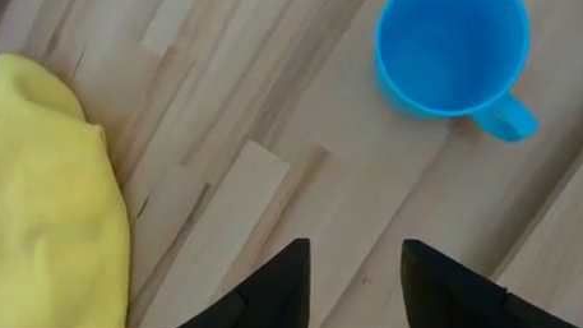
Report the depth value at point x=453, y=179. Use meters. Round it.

approx. 0.32 m

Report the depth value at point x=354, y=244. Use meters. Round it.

approx. 0.34 m

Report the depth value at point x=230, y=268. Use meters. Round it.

approx. 0.36 m

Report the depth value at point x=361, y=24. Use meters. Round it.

approx. 0.33 m

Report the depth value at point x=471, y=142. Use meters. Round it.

approx. 0.32 m

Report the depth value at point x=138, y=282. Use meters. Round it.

approx. 0.37 m

